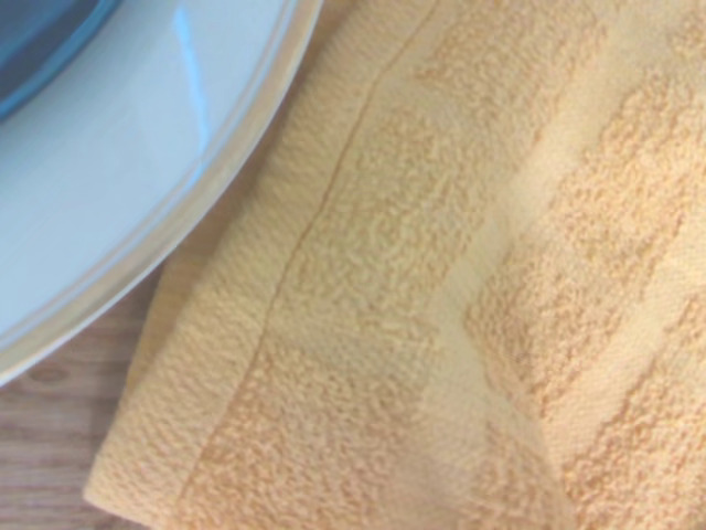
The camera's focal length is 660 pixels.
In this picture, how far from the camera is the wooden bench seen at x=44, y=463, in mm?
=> About 124 millimeters.
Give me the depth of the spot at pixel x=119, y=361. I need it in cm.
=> About 12.9 centimeters.
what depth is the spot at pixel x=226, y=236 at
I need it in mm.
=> It's about 130 millimeters away.
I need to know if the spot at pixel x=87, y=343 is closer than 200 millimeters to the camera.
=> yes
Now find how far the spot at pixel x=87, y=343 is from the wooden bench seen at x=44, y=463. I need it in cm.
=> I'd say 2.3 centimeters.
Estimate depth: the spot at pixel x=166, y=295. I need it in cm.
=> The camera is 12.7 centimeters from the spot at pixel x=166, y=295.
